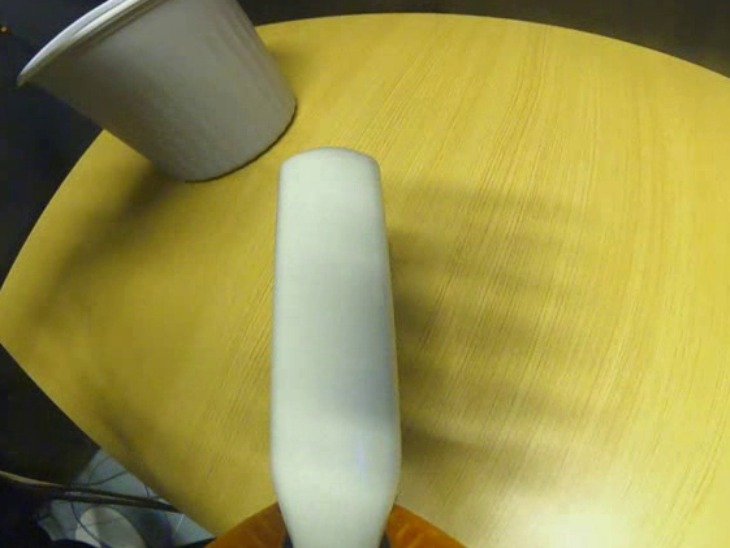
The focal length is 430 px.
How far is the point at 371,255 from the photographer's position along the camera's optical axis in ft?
0.393

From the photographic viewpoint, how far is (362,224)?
123 mm

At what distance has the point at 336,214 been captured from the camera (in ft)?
0.403

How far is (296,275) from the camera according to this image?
112 mm

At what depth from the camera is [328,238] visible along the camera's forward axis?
11.8 cm

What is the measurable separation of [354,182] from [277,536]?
12.6 centimetres

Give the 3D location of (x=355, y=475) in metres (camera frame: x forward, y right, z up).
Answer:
(0.088, -0.001, -0.054)

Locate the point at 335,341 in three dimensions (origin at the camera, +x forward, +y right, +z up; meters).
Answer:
(0.102, -0.007, -0.019)

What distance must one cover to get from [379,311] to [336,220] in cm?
3.3

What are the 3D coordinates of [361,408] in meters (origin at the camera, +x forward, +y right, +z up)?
(0.096, -0.001, -0.037)

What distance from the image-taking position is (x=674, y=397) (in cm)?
21.8

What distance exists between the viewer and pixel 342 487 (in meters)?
0.086

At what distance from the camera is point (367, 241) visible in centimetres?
12.1

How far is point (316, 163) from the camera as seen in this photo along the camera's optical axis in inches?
5.15
